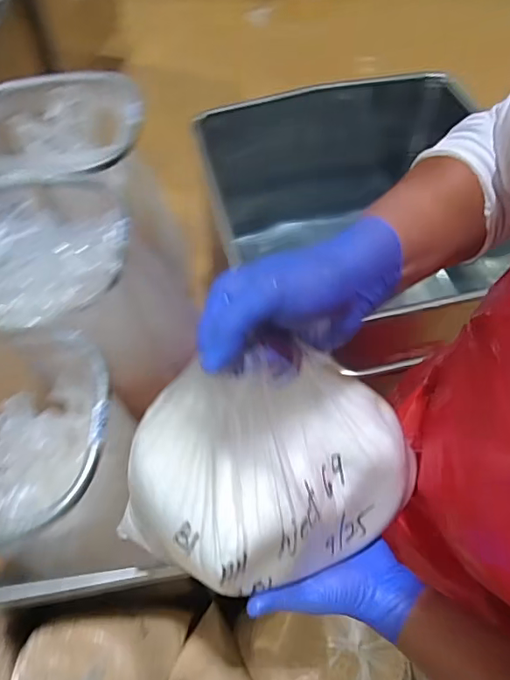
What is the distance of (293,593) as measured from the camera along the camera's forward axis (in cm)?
43.5

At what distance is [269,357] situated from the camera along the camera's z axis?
1.078 ft

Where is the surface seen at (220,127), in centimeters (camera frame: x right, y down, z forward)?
(-8.3, -51.1, 122.3)

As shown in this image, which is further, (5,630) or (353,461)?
(5,630)

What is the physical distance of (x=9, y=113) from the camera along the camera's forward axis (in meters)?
1.07

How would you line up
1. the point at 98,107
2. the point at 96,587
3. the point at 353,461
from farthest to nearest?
the point at 98,107 → the point at 96,587 → the point at 353,461

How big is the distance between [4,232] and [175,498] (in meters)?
0.65

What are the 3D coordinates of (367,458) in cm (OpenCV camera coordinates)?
(8.8, 9.3, 40.1)

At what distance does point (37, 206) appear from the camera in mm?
857

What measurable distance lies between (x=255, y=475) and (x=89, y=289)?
0.47 meters

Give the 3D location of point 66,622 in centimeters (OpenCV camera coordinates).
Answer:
(-30.3, 45.3, 79.7)

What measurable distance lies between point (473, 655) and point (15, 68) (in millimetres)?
2084

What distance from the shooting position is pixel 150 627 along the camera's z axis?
860 millimetres

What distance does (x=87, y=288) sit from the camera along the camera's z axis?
0.73 m

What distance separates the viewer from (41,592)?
647mm

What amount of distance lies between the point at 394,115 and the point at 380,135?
66mm

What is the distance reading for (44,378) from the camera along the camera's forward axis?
0.87 metres

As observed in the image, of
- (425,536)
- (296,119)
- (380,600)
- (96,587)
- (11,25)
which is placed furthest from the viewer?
(11,25)

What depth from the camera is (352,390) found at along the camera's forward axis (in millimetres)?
408

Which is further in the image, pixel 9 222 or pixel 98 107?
pixel 98 107

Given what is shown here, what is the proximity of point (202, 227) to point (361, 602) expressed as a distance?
1.53 m

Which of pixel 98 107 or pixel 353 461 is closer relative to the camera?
pixel 353 461

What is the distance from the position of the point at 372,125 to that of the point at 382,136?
0.05 metres
